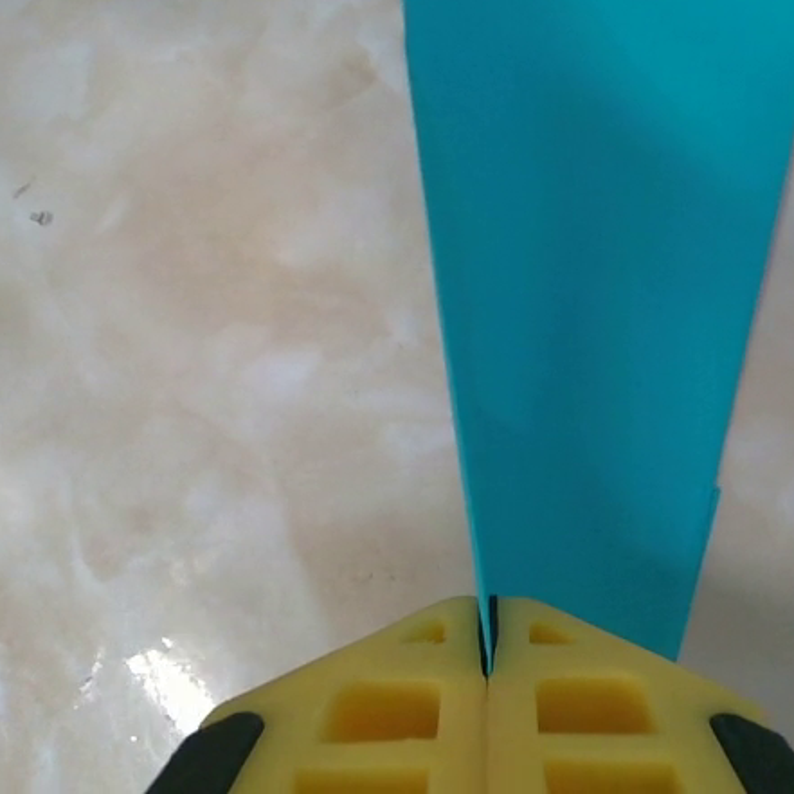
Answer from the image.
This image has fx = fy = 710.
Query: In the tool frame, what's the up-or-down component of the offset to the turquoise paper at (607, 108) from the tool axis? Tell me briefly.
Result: The turquoise paper is 5.9 centimeters up.
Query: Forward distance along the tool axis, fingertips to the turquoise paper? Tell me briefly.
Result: It's 7.0 centimeters.
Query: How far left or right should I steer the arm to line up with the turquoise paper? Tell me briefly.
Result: Roughly 2.2 centimeters right for the turquoise paper.
